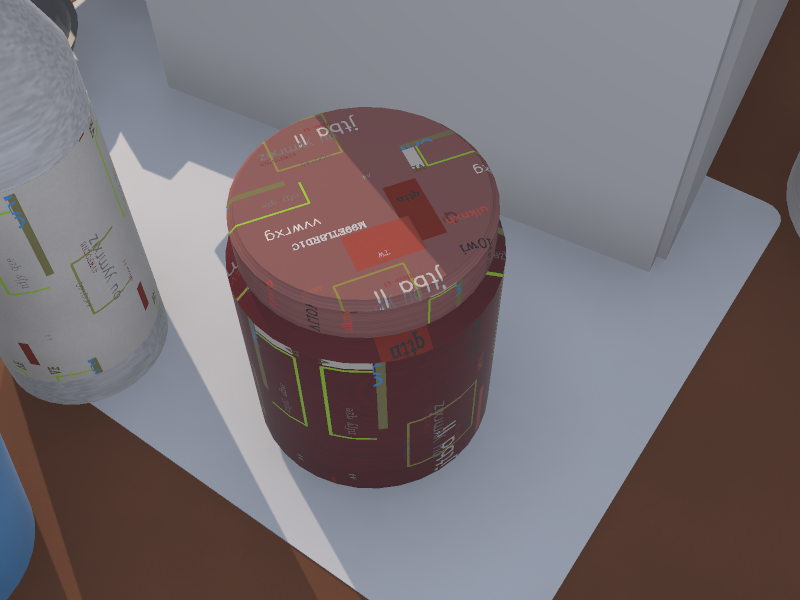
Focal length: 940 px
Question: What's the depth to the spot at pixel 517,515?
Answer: approximately 0.292 m

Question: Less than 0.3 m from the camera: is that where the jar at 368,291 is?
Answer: yes

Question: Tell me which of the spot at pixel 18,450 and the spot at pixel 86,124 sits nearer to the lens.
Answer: the spot at pixel 86,124

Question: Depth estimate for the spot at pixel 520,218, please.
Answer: approximately 0.362 m

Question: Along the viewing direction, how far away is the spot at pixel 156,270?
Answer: approximately 0.351 m

